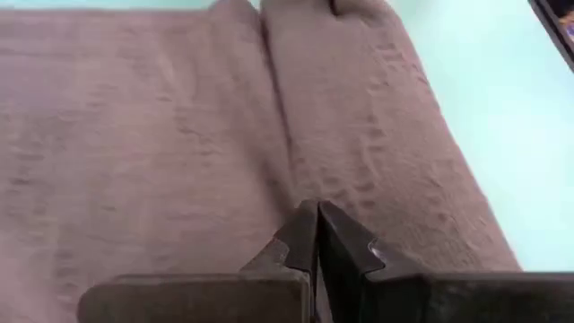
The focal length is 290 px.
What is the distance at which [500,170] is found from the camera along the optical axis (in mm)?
172

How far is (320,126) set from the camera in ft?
0.48

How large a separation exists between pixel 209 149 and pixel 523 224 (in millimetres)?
173

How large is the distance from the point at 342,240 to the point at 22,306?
0.415 feet

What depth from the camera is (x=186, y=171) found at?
0.14 metres

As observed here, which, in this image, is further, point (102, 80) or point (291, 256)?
point (102, 80)

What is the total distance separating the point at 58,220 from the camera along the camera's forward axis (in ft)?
0.42

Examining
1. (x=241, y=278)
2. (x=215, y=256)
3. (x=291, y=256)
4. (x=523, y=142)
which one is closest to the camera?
(x=241, y=278)

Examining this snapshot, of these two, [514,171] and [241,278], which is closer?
[241,278]

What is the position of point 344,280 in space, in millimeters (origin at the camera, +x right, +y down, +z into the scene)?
(13, 28, 70)

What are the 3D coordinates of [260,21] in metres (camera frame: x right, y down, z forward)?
(-0.018, -0.091, 0.184)

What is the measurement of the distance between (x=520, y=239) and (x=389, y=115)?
97 mm

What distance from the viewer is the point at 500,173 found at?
17.0 centimetres

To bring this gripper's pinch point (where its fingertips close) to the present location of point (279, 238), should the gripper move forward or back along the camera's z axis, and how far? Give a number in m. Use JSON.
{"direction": "back", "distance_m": 0.035}

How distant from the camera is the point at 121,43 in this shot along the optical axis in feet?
0.56

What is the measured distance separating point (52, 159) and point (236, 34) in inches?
4.64

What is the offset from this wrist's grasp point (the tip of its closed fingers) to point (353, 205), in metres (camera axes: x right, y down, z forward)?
(0.018, -0.001, 0.018)

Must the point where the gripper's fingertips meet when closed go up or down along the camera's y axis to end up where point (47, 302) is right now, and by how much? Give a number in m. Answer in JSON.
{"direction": "down", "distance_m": 0.035}

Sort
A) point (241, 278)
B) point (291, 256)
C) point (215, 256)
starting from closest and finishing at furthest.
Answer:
1. point (241, 278)
2. point (291, 256)
3. point (215, 256)

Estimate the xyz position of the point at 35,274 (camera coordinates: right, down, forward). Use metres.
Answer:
(-0.103, 0.045, 0.116)

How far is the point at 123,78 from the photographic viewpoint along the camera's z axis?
0.16 metres

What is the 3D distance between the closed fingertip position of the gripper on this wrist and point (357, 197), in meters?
0.03

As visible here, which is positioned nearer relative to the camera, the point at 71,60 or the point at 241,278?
the point at 241,278

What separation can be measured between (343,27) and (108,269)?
0.564 ft

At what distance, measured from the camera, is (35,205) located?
0.420 ft

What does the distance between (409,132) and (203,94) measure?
110 mm

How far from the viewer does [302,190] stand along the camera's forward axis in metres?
0.13
